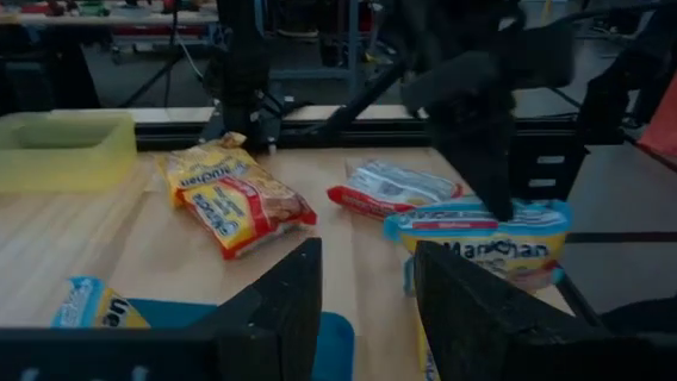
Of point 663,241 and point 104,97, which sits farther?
point 104,97

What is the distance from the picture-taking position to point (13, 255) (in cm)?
41.4

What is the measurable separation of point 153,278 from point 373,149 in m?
0.380

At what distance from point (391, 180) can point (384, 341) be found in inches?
8.63

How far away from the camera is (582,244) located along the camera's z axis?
1.715 meters

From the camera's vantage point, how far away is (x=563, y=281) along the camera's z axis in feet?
1.285

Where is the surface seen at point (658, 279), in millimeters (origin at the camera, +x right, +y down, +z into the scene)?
(1297, 360, 1544)

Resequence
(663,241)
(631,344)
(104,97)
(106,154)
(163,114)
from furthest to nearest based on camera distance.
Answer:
(104,97), (663,241), (163,114), (106,154), (631,344)

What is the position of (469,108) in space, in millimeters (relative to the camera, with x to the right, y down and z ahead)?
(92, -58, 273)

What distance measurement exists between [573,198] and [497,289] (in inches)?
90.80

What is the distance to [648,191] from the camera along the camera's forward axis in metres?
2.105

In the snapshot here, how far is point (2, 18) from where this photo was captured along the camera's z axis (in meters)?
2.458

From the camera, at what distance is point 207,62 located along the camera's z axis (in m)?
0.555

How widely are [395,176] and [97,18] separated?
2.839 meters

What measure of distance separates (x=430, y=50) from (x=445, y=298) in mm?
253

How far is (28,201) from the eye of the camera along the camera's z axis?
0.499 meters

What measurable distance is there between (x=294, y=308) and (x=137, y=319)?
0.236m

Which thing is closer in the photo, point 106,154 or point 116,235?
point 116,235

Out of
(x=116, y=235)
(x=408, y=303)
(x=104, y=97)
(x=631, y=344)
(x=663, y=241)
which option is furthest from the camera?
(x=104, y=97)

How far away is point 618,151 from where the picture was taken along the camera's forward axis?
98.92 inches

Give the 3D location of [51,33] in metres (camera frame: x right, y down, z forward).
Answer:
(-1.975, -1.080, 2.637)

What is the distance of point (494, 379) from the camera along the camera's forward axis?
0.212 ft

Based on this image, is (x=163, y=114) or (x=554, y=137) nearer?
(x=554, y=137)
